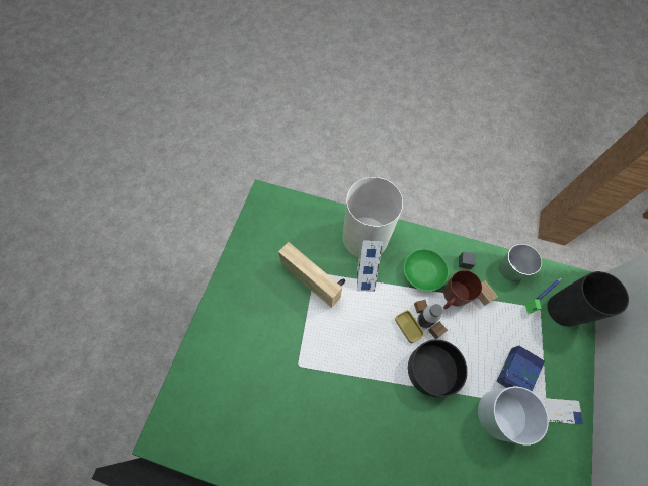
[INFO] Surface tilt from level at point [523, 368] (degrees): 0°
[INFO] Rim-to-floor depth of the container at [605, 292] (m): 0.163 m
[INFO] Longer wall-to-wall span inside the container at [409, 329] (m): 0.075 m
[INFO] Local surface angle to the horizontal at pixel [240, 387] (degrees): 0°
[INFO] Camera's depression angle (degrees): 66°
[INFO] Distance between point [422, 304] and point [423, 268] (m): 0.114 m
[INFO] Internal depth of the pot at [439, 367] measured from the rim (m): 0.062 m
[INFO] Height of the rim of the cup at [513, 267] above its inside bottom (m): 0.078 m
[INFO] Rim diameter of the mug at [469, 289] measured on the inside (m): 0.079 m
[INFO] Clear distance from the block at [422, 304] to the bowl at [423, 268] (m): 0.023 m
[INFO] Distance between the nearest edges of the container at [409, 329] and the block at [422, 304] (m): 0.019 m
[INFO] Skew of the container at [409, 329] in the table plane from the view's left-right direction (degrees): 60°
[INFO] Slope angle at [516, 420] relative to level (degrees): 0°
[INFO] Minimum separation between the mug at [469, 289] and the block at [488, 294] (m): 0.009 m
